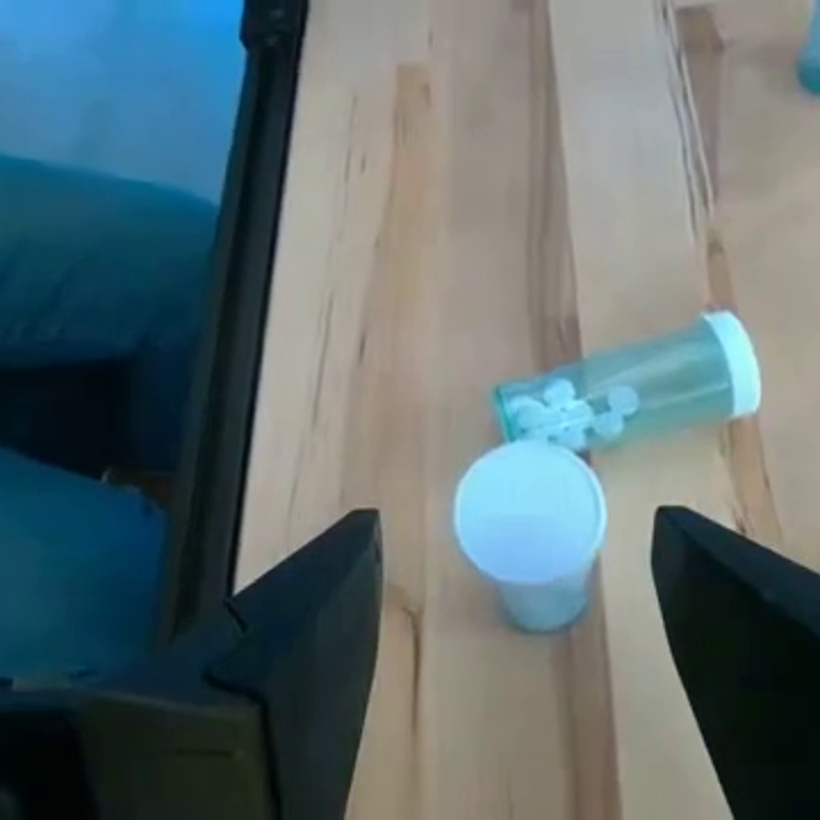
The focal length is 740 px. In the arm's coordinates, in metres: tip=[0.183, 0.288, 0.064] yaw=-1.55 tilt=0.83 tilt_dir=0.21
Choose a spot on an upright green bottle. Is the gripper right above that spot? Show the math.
Upright green bottle: pixel (529, 531)
Where the gripper would land: (541, 565)
Offset right in the image ≈ -0.002 m
Offset up in the image ≈ 0.005 m
Image right, in the arm's axes = (cos(yaw), sin(yaw)) = (cos(-1.55), sin(-1.55)) = (0.021, -1.000)
Image up, in the arm's axes = (-sin(yaw), cos(yaw)) = (1.000, 0.021)
Move = offset right × image right + offset up × image up = -0.002 × (0.021, -1.000) + 0.005 × (1.000, 0.021) = (0.005, 0.002) m
Target = tip + move = (0.183, 0.288) + (0.005, 0.002) = (0.188, 0.290) m
Distance to move = √(0.005² + 0.002²) = 0.005 m
Lined up (within 0.02 m)? 0.005 < 0.02, so yes
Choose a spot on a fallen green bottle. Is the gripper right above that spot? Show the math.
Fallen green bottle: pixel (632, 381)
Where the gripper would land: (541, 565)
Offset right in the image ≈ 0.020 m
Offset up in the image ≈ 0.057 m
Image right, in the arm's axes = (cos(yaw), sin(yaw)) = (cos(-1.55), sin(-1.55)) = (0.021, -1.000)
Image up, in the arm's axes = (-sin(yaw), cos(yaw)) = (1.000, 0.021)
Move = offset right × image right + offset up × image up = 0.020 × (0.021, -1.000) + 0.057 × (1.000, 0.021) = (0.057, -0.019) m
Target = tip + move = (0.183, 0.288) + (0.057, -0.019) = (0.240, 0.269) m
Distance to move = √(0.057² + (-0.019)²) = 0.060 m
Lined up (within 0.02 m)? 0.060 ≥ 0.02, so no
